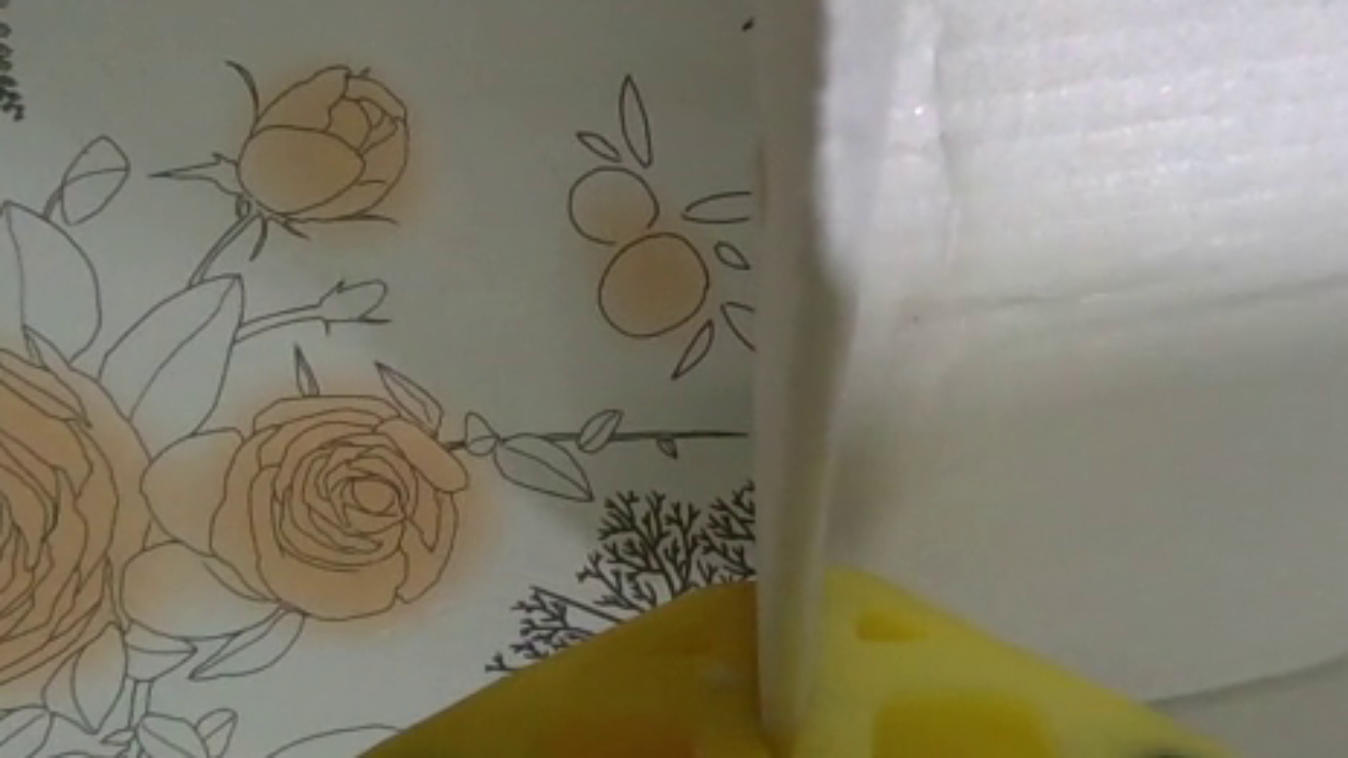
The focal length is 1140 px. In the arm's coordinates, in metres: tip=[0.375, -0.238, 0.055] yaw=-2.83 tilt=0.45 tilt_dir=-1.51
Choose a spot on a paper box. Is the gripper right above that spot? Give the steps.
Paper box: pixel (1221, 50)
Going straight down, the gripper lands at: (746, 517)
Offset right in the image ≈ 0.047 m
Offset up in the image ≈ 0.051 m
Image right, in the arm's axes = (cos(yaw), sin(yaw)) = (cos(-2.83), sin(-2.83)) = (-0.952, -0.307)
Image up, in the arm's axes = (-sin(yaw), cos(yaw)) = (0.307, -0.952)
Move = offset right × image right + offset up × image up = 0.047 × (-0.952, -0.307) + 0.051 × (0.307, -0.952) = (-0.029, -0.063) m
Target = tip + move = (0.375, -0.238) + (-0.029, -0.063) = (0.346, -0.301) m
Distance to move = √((-0.029)² + (-0.063)²) = 0.069 m
Lined up (within 0.02 m)? 0.069 ≥ 0.02, so no
